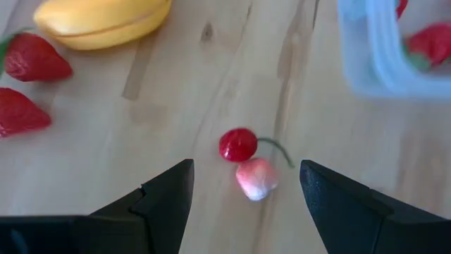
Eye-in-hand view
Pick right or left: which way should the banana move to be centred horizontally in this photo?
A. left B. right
B
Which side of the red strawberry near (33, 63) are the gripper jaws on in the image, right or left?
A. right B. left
A
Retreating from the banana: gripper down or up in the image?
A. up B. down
B
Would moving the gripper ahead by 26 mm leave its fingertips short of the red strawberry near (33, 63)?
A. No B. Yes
B
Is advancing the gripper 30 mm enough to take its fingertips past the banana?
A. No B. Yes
A
